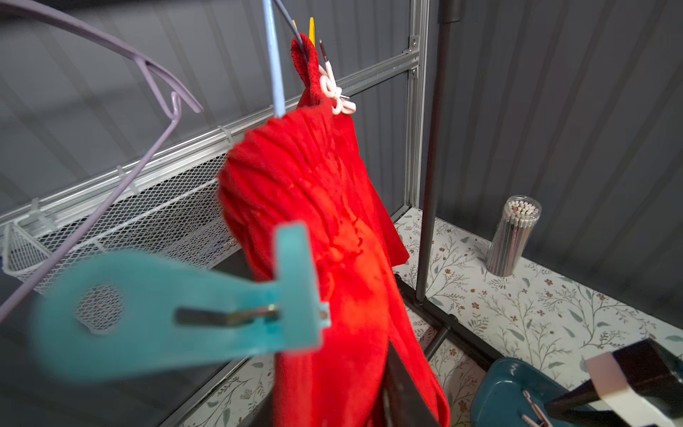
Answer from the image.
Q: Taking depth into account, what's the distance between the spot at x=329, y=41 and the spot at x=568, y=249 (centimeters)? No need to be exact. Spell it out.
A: Seventy-three centimetres.
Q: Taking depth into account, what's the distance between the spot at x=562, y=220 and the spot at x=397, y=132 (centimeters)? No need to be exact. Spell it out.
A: Forty-six centimetres.
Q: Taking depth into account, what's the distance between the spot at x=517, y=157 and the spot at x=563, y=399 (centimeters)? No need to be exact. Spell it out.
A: Forty-nine centimetres.
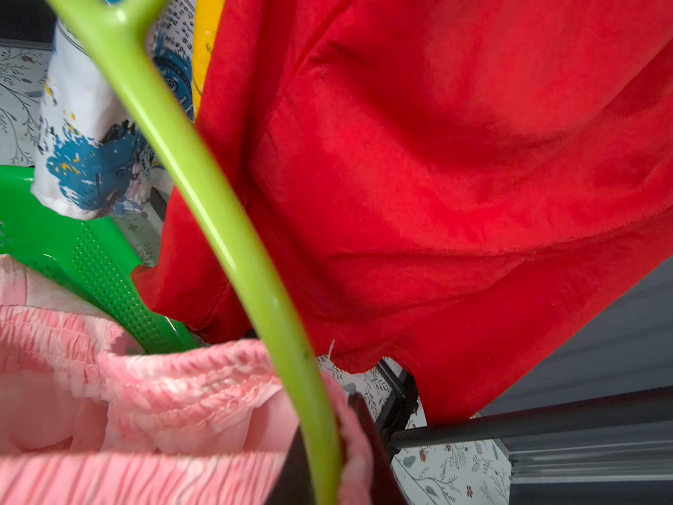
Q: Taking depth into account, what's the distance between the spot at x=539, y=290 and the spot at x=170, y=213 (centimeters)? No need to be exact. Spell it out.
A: Thirty-five centimetres.
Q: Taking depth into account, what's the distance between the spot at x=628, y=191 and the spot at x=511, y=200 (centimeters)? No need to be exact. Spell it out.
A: Eight centimetres.
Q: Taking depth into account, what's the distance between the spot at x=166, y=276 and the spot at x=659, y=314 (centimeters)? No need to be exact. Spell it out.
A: Sixty-three centimetres.
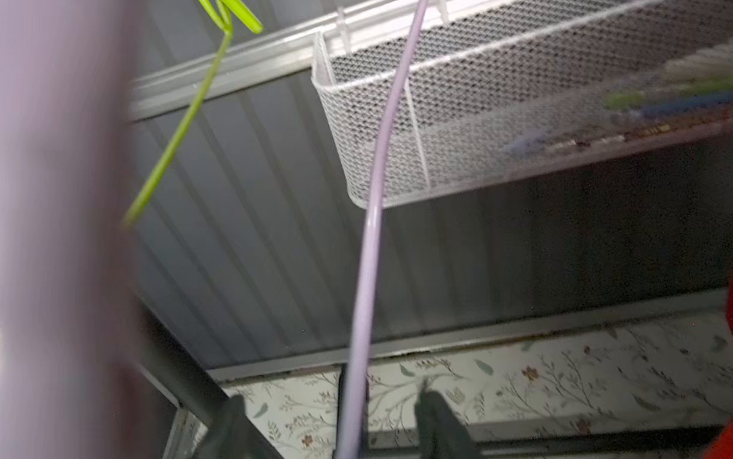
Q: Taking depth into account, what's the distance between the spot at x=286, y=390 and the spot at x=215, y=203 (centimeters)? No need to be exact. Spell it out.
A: Thirty-one centimetres.
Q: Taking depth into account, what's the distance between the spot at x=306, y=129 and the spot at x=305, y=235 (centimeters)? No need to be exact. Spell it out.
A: Fifteen centimetres.
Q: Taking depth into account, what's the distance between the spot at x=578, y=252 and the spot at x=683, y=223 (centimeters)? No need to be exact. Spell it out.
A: Twelve centimetres.
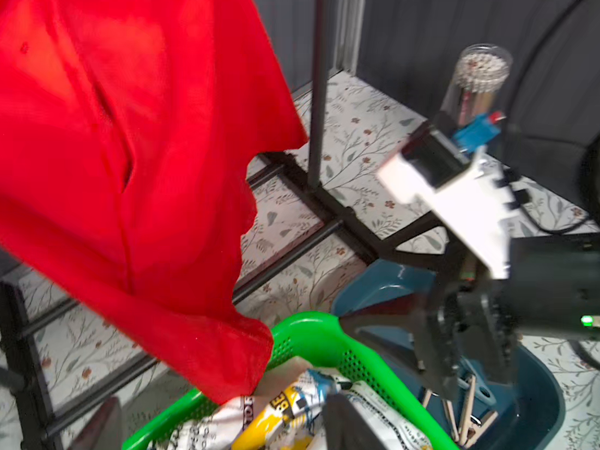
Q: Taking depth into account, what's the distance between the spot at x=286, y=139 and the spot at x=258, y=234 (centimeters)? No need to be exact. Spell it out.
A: Sixteen centimetres.
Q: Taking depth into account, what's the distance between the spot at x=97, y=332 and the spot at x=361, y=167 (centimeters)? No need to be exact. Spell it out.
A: Fifty-five centimetres.
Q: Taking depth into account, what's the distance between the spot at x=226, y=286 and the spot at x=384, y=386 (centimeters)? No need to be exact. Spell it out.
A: Twenty-two centimetres.
